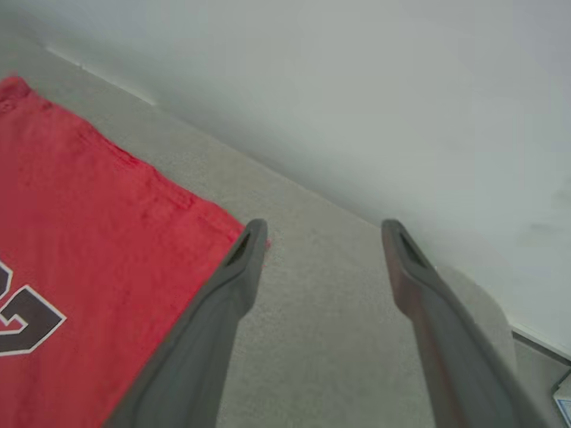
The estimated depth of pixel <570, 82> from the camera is 271 mm.
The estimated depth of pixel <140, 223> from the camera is 311 mm.
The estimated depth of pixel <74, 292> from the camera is 265 mm.
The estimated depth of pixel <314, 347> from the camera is 291 mm.
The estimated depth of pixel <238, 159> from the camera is 398 mm.
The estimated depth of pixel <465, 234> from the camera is 496 mm.
